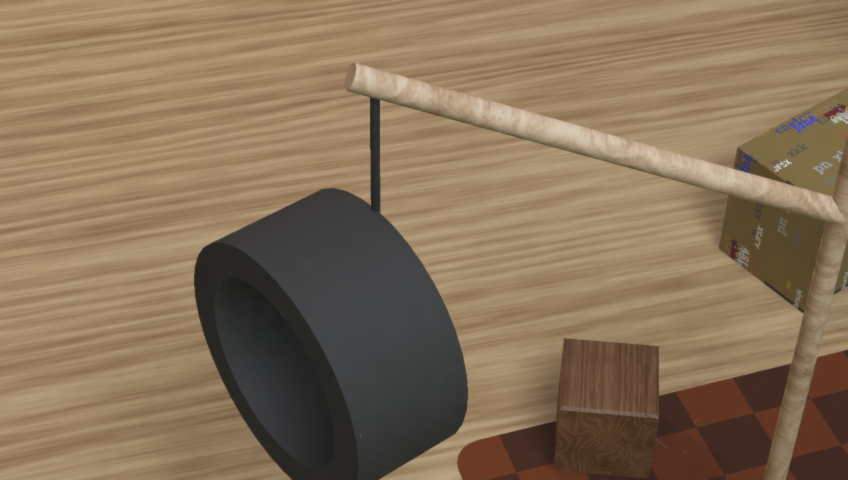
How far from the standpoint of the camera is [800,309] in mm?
921

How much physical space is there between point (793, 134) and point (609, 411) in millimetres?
216

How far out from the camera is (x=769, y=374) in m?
0.886

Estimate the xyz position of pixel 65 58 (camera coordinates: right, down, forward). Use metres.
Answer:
(-0.237, -0.120, 1.087)

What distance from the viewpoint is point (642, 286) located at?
93.6 centimetres

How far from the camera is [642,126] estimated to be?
1.043 metres

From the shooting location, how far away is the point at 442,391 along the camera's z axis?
568 millimetres

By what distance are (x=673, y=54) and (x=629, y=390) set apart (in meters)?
0.357

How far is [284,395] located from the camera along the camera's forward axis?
0.626m

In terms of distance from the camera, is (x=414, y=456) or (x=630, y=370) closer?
(x=414, y=456)

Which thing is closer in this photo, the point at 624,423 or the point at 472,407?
the point at 624,423

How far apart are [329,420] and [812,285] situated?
19.2cm

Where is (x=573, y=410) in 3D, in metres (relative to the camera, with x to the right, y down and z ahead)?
(0.073, 0.083, 0.802)

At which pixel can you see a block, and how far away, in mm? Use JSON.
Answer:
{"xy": [607, 408], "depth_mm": 801}

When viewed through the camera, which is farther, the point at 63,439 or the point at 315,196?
the point at 63,439

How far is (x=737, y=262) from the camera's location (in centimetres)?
95.0

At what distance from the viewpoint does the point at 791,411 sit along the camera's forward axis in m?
0.676

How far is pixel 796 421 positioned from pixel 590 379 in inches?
6.01
